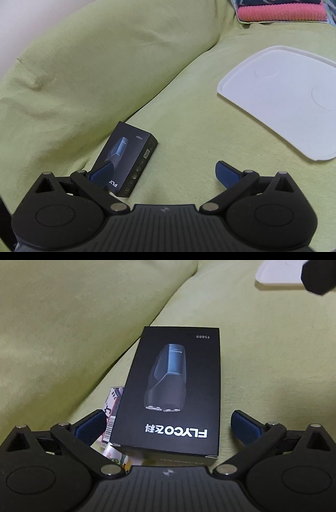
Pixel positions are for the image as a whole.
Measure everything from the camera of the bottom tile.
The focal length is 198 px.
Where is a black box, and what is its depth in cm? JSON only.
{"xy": [171, 394], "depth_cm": 15.0}
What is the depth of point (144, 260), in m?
0.454
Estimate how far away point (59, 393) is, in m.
0.311
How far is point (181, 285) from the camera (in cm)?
56.0
